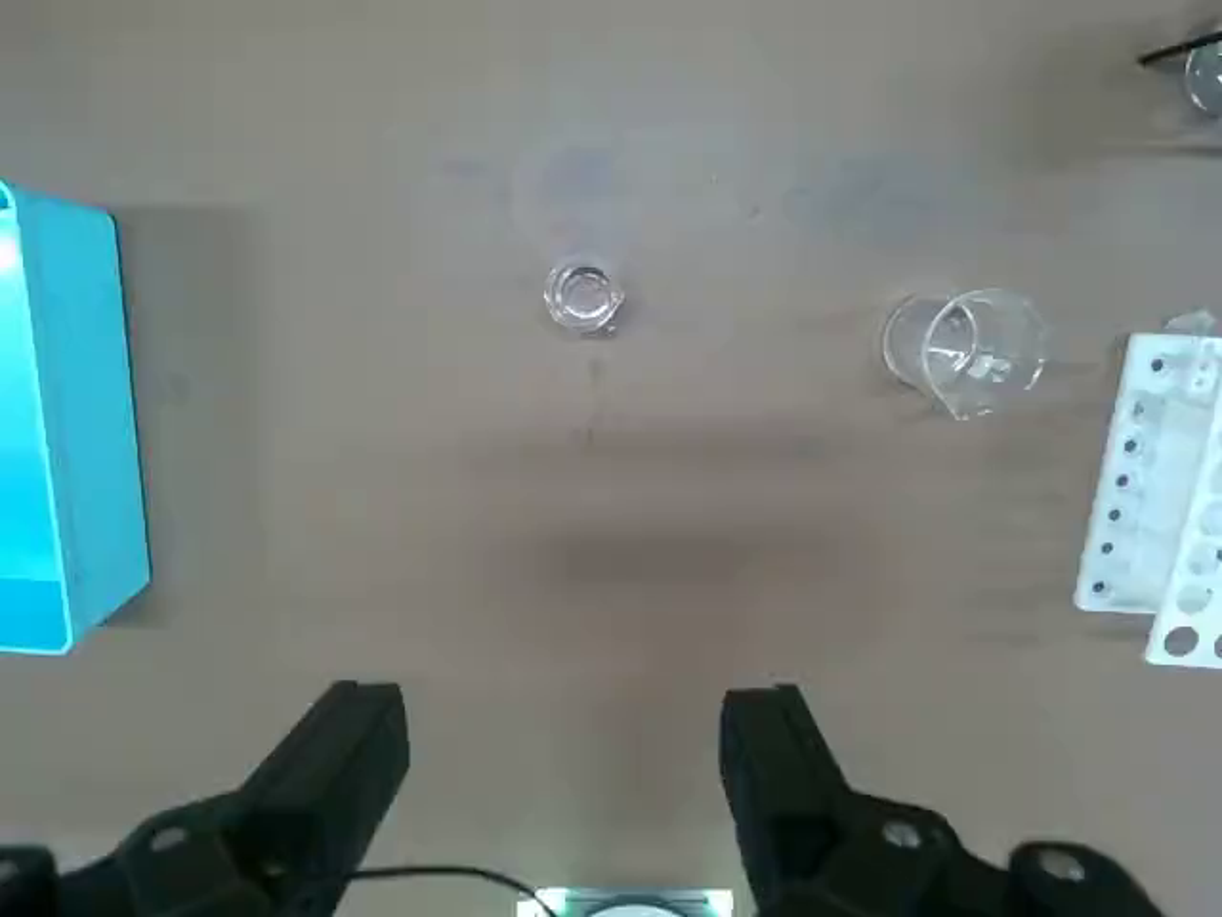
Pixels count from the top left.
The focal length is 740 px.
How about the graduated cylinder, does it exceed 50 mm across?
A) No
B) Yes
B

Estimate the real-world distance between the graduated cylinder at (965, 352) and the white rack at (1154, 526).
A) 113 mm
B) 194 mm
B

